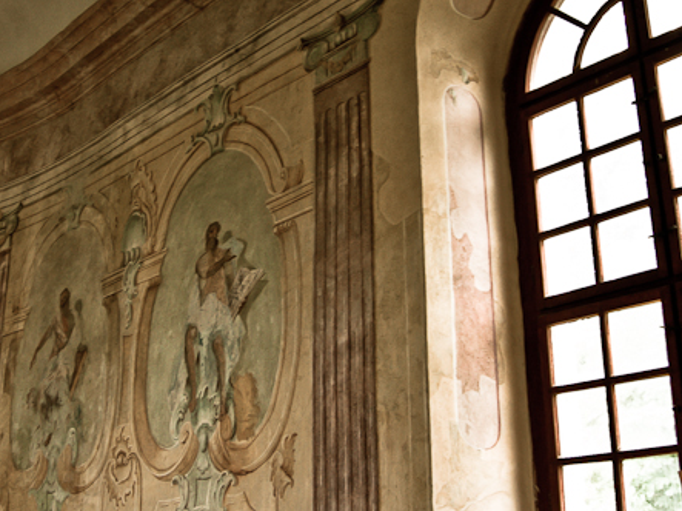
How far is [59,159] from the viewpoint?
27.7 feet

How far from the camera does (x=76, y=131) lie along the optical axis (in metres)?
8.36

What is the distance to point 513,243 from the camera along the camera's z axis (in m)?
5.27

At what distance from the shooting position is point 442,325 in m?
4.95

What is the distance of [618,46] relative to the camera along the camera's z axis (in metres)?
5.10

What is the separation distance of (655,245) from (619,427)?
0.77 metres

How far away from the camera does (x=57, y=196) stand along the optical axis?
27.3 ft

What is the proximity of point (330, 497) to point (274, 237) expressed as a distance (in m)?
1.56

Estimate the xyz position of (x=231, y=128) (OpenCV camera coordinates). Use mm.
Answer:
(-687, -798, 6641)

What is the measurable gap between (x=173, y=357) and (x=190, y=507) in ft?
3.12

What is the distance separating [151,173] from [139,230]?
408 millimetres

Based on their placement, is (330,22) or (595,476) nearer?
(595,476)

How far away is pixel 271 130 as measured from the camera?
628 cm

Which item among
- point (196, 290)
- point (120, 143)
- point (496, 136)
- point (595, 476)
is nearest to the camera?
point (595, 476)

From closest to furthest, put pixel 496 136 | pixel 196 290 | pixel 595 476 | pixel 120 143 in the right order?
pixel 595 476 < pixel 496 136 < pixel 196 290 < pixel 120 143

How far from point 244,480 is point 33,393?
270cm

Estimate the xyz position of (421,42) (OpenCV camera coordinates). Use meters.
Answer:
(0.40, -1.07, 5.36)

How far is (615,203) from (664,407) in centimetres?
94

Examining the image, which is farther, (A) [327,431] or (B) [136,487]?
(B) [136,487]

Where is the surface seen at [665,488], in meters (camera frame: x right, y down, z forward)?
(1.27, 0.91, 4.35)

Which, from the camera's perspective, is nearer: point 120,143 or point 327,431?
point 327,431

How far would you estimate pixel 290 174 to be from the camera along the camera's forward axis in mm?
6055

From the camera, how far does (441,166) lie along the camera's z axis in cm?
522
